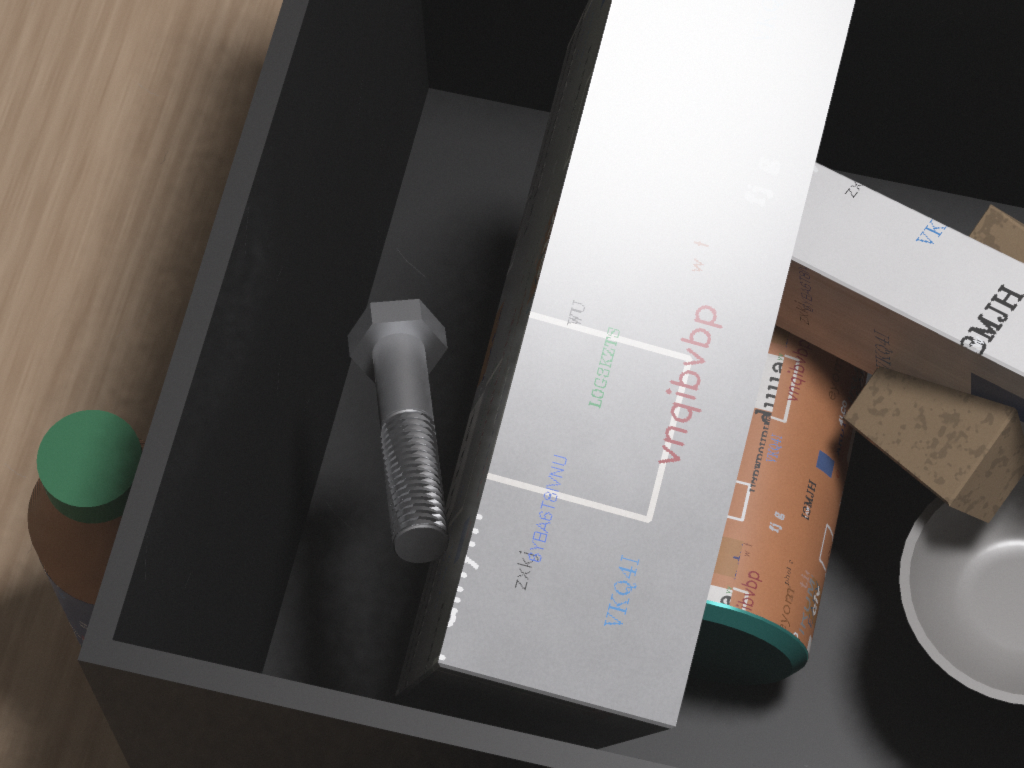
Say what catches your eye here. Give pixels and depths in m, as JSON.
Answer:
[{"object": "box", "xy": [625, 367], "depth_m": 0.730}]

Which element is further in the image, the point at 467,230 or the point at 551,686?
the point at 467,230

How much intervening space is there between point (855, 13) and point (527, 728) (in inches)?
10.05

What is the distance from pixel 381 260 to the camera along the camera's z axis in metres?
1.011

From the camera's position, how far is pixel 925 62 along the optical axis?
3.094ft

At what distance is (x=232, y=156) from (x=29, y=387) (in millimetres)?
110

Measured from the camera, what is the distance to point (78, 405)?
994 millimetres

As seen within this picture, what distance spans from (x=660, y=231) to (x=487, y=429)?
0.250 ft

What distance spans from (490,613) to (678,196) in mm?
116

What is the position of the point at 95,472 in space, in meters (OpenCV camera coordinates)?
(-0.118, 0.025, 0.832)

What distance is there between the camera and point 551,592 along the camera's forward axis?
71.9cm

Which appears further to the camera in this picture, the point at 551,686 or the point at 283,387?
the point at 283,387

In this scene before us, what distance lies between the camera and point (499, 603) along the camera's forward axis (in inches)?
28.25

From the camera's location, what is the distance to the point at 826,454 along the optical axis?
3.021 ft

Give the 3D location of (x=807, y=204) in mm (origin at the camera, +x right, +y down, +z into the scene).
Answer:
(90, -55, 891)

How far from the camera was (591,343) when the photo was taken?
730 mm

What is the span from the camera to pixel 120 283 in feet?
3.321

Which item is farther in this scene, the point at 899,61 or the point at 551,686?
the point at 899,61
